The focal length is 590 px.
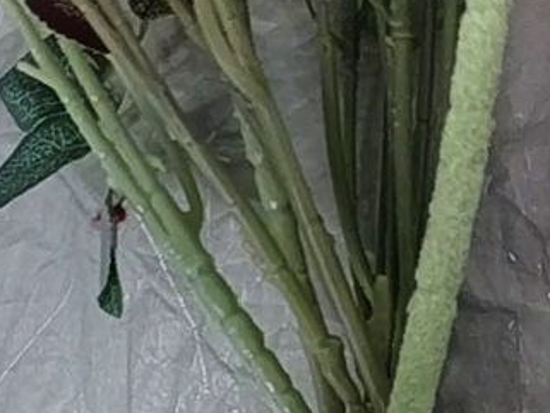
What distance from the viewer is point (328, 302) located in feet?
0.332

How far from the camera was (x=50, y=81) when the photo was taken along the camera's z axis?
12.9 centimetres

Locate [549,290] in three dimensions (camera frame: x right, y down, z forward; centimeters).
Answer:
(4.9, 1.4, 9.5)

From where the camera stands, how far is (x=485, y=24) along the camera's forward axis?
0.075 meters

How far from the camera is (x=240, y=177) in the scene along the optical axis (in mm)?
130

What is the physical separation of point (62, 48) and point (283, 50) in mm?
51

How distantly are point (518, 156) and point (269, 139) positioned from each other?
0.046 m

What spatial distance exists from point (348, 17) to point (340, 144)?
0.092 ft

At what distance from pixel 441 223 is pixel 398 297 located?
0.073 ft

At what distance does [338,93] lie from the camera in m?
0.116

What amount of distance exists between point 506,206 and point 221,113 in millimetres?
69

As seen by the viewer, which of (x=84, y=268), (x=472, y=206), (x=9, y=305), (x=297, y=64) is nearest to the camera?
(x=472, y=206)

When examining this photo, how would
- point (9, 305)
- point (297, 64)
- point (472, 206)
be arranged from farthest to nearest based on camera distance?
point (9, 305), point (297, 64), point (472, 206)

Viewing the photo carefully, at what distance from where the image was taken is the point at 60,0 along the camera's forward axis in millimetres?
112

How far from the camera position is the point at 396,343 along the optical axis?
0.301 ft

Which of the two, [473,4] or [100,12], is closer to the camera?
[473,4]

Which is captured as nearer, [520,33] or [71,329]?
[520,33]

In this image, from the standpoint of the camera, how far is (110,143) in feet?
0.400

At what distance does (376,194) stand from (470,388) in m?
0.042

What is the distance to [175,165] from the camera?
0.128 meters

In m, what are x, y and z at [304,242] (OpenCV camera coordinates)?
(0.005, 0.006, 0.099)

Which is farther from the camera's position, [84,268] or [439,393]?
[84,268]

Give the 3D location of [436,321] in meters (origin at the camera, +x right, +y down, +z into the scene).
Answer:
(0.022, 0.015, 0.076)
